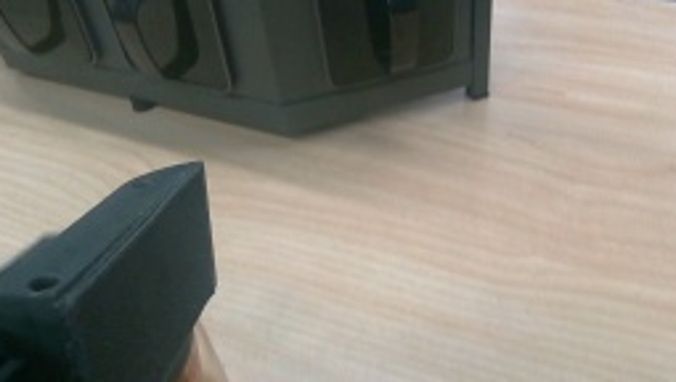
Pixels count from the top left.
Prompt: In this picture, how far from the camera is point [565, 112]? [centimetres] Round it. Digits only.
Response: 33

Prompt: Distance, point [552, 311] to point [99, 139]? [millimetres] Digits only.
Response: 287

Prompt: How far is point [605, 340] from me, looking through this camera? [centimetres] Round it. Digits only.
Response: 21

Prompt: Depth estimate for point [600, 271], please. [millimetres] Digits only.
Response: 238

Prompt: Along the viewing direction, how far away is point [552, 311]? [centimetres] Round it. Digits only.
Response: 23

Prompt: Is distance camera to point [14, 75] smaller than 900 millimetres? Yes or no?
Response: Yes

